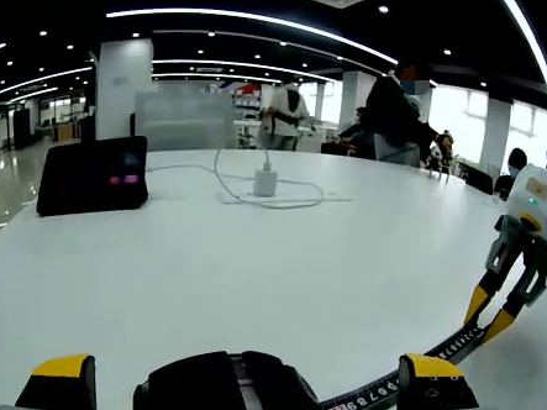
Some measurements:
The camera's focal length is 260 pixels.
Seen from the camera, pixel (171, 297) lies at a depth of 9.3 inches.
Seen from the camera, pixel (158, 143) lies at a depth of 39.9 inches.
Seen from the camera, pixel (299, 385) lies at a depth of 3.6 inches.
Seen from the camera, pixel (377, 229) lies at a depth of 18.1 inches.
